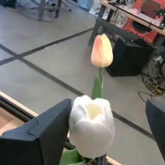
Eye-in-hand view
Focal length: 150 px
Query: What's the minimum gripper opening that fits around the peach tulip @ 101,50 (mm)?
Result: 29
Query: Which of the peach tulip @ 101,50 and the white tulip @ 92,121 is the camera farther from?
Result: peach tulip
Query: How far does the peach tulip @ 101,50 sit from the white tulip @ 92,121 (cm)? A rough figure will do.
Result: 14
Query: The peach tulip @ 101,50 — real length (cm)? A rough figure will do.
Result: 5
